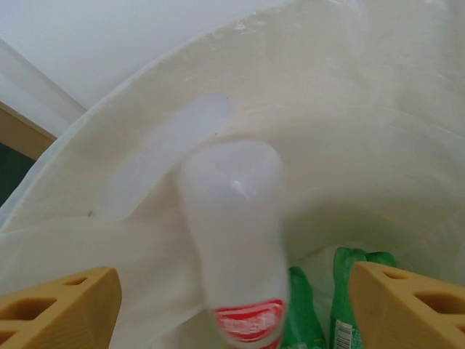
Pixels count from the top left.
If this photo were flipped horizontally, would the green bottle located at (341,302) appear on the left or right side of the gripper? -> left
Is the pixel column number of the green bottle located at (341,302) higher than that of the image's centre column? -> yes
